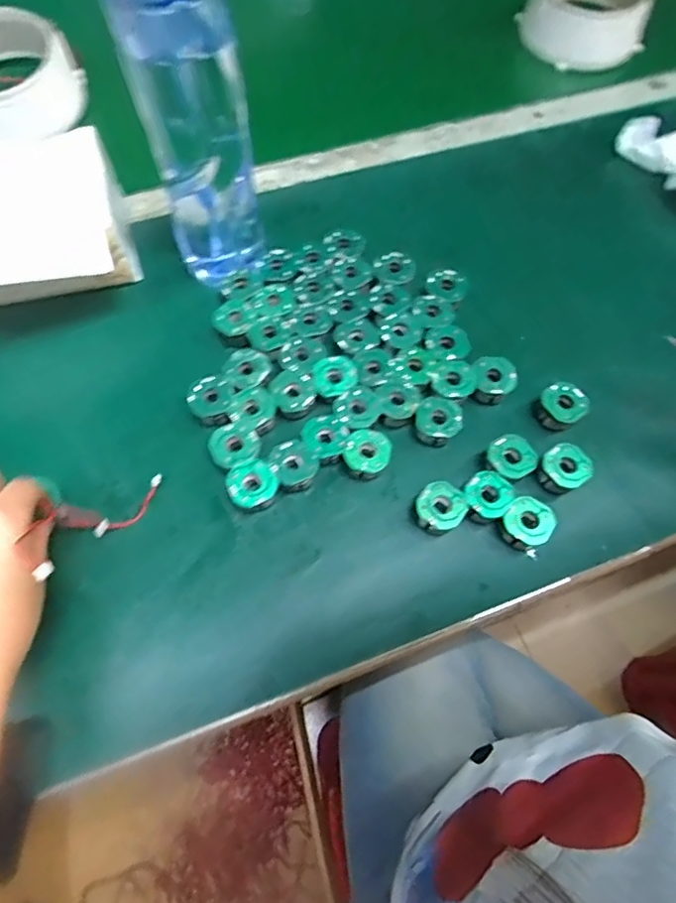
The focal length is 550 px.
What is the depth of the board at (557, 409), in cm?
40.4
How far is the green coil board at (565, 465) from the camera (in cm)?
38.4
